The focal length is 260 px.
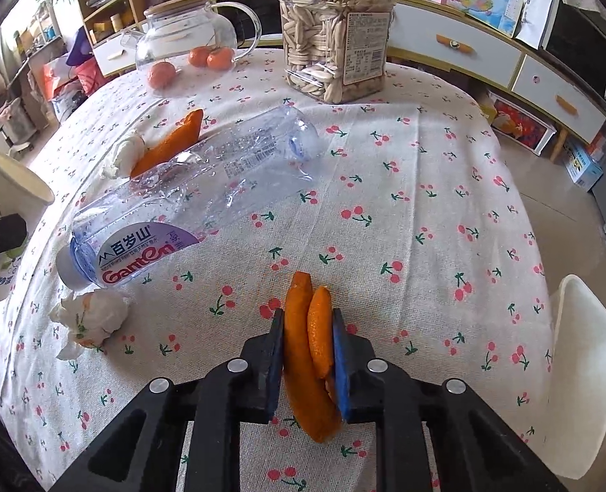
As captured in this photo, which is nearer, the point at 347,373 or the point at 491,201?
the point at 347,373

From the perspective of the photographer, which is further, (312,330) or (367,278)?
(367,278)

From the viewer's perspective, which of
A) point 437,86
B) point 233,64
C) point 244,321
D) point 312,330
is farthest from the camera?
point 233,64

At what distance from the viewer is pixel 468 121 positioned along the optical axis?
0.722 ft

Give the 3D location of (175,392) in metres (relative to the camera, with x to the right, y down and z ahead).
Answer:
(-0.042, 0.047, 0.066)

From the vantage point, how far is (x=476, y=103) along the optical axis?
250 mm

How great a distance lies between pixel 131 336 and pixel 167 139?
0.149 m

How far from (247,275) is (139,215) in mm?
67

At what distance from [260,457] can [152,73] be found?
41.3 cm

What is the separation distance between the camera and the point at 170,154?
17.3 centimetres

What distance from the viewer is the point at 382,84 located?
0.234m

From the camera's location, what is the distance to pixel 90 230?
9.9 cm

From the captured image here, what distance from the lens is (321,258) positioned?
0.142 metres

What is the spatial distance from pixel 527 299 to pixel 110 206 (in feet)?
0.857

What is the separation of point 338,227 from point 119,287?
0.484 ft

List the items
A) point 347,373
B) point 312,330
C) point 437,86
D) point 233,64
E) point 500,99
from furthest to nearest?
point 500,99 → point 233,64 → point 437,86 → point 312,330 → point 347,373

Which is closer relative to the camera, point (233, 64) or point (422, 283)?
point (422, 283)

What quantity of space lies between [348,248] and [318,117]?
12.9cm

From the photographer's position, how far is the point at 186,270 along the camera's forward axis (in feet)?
0.467

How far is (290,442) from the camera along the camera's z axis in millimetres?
95

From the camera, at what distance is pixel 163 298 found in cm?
13.4

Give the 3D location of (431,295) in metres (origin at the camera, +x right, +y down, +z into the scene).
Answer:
(0.071, 0.027, 0.128)

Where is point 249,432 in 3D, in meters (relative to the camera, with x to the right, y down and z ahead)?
(-0.026, 0.089, 0.098)
